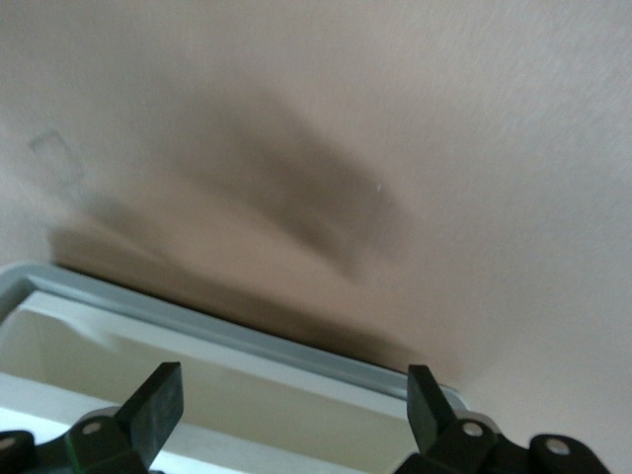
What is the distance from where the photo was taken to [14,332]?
197mm

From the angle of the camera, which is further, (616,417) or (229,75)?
(616,417)

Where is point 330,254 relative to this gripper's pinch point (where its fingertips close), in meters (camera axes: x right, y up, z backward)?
(0.016, 0.056, -0.028)

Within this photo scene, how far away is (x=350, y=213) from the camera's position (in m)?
0.18

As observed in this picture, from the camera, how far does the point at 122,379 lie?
0.22 m

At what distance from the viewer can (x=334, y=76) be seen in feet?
0.47

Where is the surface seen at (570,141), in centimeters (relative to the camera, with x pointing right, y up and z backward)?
(9.6, 3.8, -14.5)

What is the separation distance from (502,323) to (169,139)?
0.19m

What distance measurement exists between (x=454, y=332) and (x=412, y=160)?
0.11 m

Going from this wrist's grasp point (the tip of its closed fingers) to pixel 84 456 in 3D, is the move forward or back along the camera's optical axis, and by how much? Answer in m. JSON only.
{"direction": "back", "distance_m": 0.073}

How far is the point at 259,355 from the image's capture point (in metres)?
0.22

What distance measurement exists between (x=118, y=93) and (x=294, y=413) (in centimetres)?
19.6

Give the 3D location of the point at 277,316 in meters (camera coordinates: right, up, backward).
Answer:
(-0.024, -0.044, -0.226)

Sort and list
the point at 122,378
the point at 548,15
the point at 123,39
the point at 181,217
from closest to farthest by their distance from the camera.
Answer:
the point at 548,15, the point at 123,39, the point at 181,217, the point at 122,378

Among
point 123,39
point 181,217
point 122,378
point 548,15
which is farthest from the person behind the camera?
point 122,378

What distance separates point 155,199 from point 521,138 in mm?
165

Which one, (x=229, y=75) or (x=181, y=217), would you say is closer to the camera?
(x=229, y=75)

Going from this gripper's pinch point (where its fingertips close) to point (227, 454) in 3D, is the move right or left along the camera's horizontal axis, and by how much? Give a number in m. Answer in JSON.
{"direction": "left", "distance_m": 0.028}

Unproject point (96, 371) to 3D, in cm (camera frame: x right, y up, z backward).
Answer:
(-13.0, -7.6, -22.1)

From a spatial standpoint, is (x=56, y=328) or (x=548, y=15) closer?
(x=548, y=15)

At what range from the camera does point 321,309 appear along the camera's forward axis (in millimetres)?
217

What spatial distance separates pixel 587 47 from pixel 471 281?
0.352 ft

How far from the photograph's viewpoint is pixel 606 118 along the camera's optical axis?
138 mm

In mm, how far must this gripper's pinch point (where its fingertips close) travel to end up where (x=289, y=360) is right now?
60

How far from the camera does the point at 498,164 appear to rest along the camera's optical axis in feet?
0.50

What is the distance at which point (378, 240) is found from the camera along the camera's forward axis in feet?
0.60

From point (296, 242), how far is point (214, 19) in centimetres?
10.1
